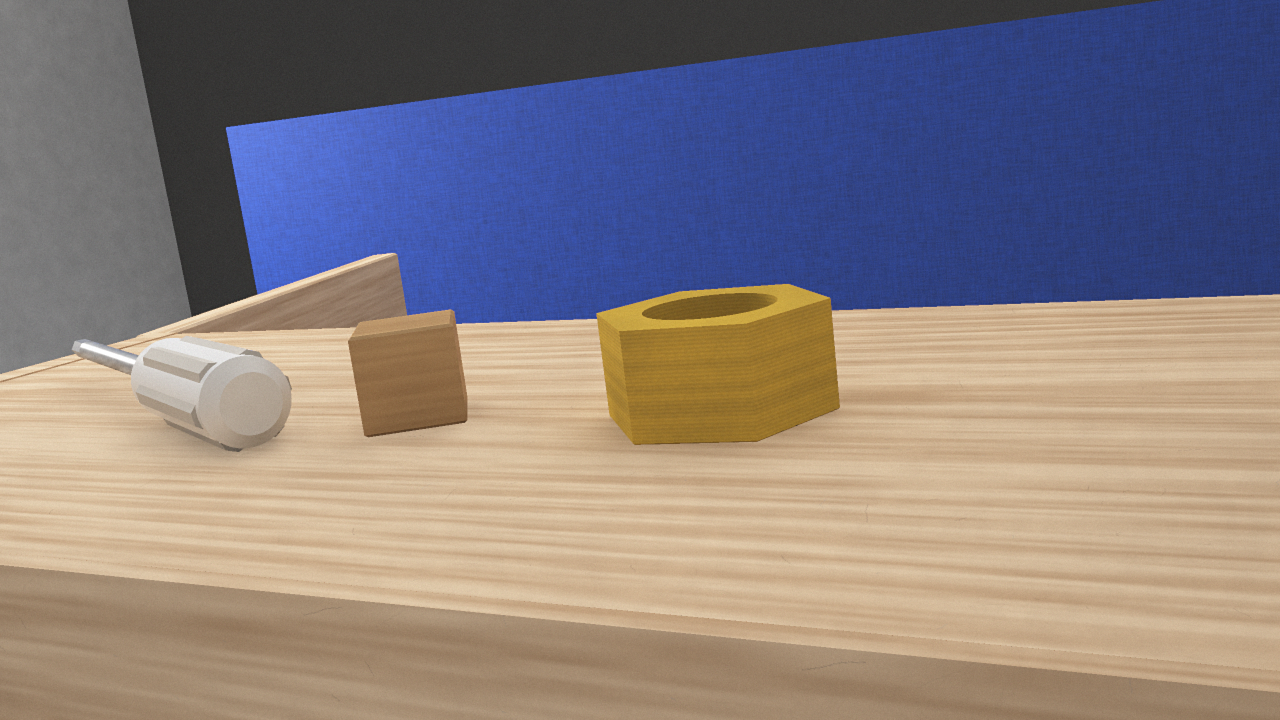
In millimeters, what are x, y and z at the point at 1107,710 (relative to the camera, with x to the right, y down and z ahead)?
(44, 33, 107)

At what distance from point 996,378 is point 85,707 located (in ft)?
0.540

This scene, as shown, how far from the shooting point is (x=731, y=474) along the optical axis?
0.581 ft

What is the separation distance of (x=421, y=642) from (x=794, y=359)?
8.4 cm

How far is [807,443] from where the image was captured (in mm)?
188

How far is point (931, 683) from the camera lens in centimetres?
11.4

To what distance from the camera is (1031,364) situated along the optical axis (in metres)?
0.221

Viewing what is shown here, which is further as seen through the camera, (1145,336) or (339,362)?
(339,362)

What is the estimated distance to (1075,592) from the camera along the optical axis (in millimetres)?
123

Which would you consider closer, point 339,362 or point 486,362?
point 486,362

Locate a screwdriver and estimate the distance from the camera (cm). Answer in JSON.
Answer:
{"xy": [204, 388], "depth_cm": 22.1}

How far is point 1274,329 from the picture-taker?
22.6 centimetres

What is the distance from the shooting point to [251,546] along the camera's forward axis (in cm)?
17.1

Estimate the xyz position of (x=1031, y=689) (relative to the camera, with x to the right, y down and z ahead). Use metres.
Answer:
(0.037, 0.032, 0.109)

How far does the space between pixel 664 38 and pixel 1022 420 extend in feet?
12.797

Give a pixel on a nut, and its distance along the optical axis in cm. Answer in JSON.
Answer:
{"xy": [719, 364], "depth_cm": 19.1}

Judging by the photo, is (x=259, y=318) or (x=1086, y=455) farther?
(x=259, y=318)

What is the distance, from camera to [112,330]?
4.622 meters
